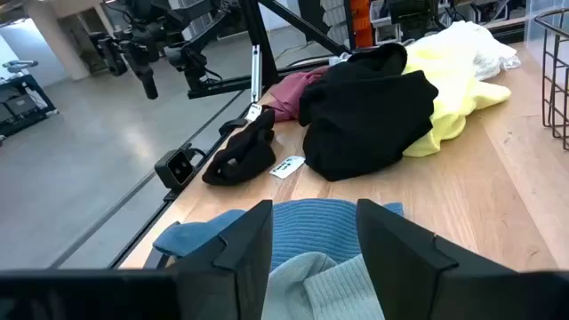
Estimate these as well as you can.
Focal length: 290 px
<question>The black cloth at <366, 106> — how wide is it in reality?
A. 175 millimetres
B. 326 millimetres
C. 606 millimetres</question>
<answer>A. 175 millimetres</answer>
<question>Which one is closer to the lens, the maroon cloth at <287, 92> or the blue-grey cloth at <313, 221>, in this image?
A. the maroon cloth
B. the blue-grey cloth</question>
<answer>B. the blue-grey cloth</answer>
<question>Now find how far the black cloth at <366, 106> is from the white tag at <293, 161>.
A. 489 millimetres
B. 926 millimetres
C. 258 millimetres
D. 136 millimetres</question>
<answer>D. 136 millimetres</answer>
